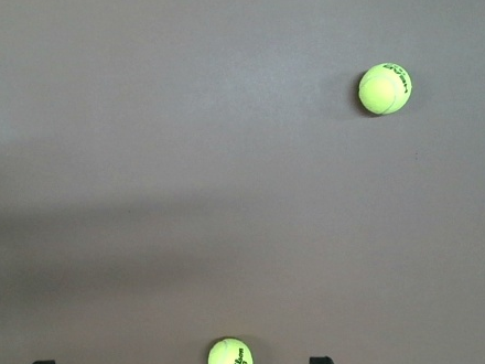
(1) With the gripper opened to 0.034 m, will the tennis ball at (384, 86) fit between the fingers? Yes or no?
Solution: no
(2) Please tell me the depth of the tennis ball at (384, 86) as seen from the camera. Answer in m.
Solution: 0.555
